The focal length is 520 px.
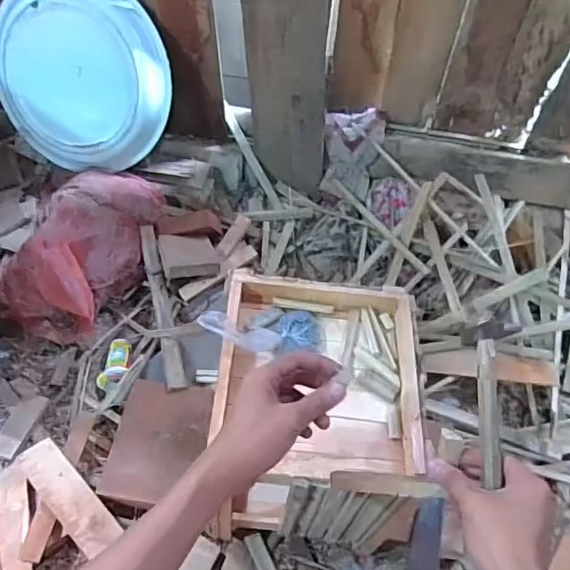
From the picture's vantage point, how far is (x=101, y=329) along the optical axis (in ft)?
3.372

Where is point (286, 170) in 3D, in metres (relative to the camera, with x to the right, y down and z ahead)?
(0.003, -0.267, 1.239)

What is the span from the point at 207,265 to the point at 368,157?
1.457 ft

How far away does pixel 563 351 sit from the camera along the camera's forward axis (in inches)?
39.15

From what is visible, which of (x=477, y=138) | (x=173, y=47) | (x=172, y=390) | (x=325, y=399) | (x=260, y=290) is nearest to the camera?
(x=325, y=399)

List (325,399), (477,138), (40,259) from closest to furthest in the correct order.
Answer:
(325,399) → (40,259) → (477,138)

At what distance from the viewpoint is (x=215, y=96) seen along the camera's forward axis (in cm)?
116.9

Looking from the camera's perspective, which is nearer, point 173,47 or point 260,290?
point 260,290

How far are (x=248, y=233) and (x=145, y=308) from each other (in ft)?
0.893

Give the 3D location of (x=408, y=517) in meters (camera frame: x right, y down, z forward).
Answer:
(0.181, 0.342, 0.756)

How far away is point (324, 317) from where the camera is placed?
69.0cm

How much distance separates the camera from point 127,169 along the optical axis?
1.159 metres

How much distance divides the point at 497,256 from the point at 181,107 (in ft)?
2.440

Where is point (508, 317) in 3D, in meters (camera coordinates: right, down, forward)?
(0.408, 0.061, 0.973)

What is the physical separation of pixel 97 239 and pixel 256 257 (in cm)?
31.6

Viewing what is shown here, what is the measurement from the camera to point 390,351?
2.168 ft

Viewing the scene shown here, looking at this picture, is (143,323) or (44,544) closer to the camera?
(44,544)

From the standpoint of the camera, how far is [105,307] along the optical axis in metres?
1.051

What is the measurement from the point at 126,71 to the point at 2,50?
25.2cm

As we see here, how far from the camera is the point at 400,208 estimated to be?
114.0 centimetres

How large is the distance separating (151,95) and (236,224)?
309 mm

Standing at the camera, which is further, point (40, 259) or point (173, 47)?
point (173, 47)

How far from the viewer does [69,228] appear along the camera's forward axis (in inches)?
38.20
